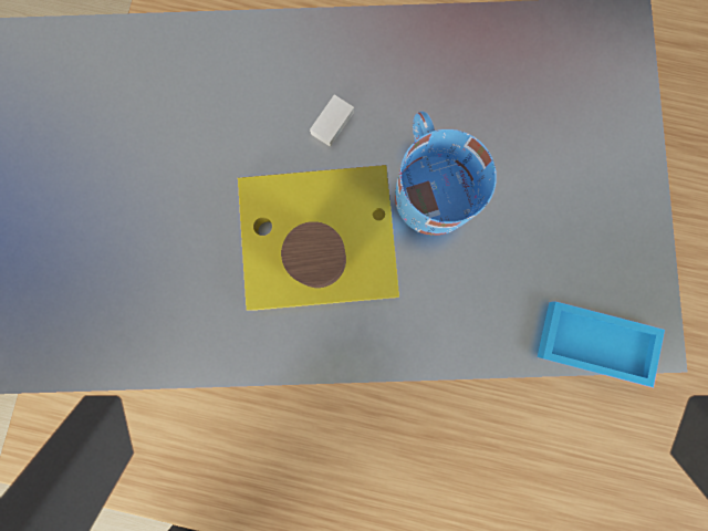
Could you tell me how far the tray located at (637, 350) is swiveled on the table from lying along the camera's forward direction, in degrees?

73 degrees.

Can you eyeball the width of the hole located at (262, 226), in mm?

17 millimeters.

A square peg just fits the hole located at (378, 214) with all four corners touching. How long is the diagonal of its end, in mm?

12 millimeters.

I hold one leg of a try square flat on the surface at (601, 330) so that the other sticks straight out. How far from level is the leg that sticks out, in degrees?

90 degrees.

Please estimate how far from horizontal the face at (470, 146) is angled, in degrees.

89 degrees.

